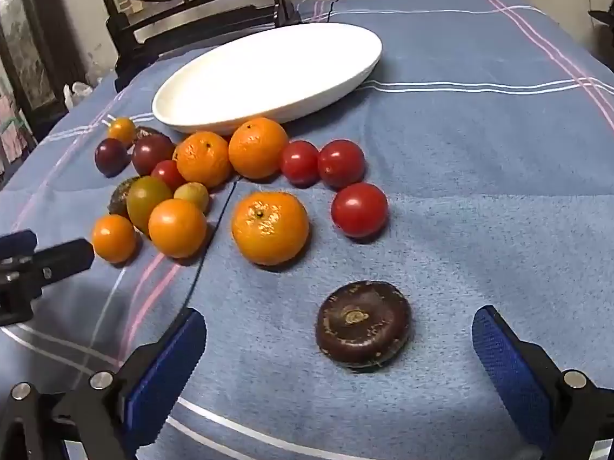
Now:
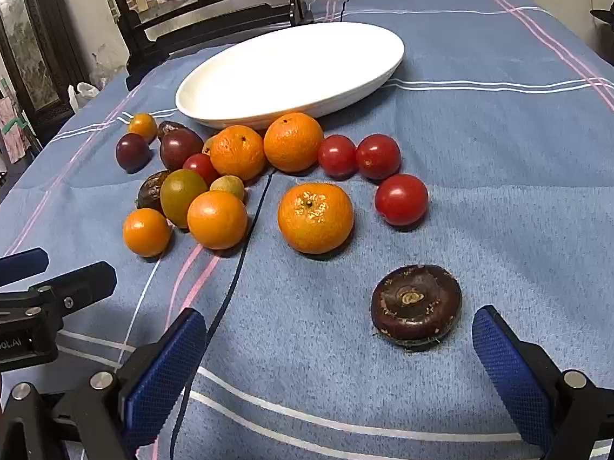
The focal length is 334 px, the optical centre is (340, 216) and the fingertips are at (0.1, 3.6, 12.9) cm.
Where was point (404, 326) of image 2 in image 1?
[344, 347]
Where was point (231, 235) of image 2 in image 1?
[188, 243]
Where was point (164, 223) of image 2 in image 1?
[130, 230]
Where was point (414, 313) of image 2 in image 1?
[354, 335]
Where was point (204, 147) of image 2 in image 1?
[174, 152]
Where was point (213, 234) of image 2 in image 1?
[171, 243]
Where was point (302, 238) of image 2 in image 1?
[252, 249]
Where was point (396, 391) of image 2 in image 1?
[338, 413]
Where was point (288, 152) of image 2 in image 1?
[249, 159]
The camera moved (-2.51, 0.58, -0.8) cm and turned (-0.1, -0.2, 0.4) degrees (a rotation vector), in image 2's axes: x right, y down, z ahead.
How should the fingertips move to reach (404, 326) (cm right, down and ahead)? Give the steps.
Same point in image 1: (344, 347)
Lens distortion: small
With the camera's turn undone = (344, 347) rotated by (0.1, 0.2, -0.4) degrees = (346, 346)
Parallax in x = 346 − 404 = -58 px
Pixels from centre = 346 − 340 = 6 px
Depth = (focal length × move right − pixels from centre × move ahead) ÷ parallax = (334 × (-2.51) − 6 × (-0.8)) ÷ (-58) = (-838.34 − (-4.8)) ÷ (-58) = -833.54 ÷ (-58) = 14.4 cm
Right of the camera ≈ 2.9 cm
Down from the camera ≈ 5.0 cm
Offset = (right, down, depth) − fingertips = (2.9, 5.0, 14.4) − (0.1, 3.6, 12.9) = (2.8, 1.4, 1.5) cm
Between the fingers? maybe
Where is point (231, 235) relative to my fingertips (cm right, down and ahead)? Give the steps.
Same point in image 1: (188, 243)
Lens distortion: too large to triangulate
Estimated depth ≈ 19.3 cm
Right of the camera ≈ -6.6 cm
Down from the camera ≈ 1.1 cm
Offset = (right, down, depth) − fingertips = (-6.6, 1.1, 19.3) − (0.1, 3.6, 12.9) = (-6.7, -2.5, 6.4) cm
Between the fingers? no
